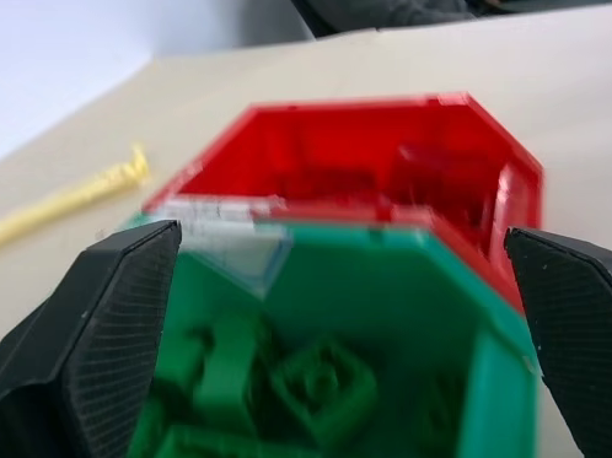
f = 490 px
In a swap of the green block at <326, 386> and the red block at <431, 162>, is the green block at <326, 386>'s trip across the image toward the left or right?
Right.

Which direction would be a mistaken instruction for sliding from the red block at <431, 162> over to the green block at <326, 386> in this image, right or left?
Right.

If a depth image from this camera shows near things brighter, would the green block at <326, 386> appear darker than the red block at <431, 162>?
No.

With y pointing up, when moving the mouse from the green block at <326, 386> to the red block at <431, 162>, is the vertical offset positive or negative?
Positive.

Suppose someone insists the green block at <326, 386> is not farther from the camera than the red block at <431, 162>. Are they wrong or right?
Right.

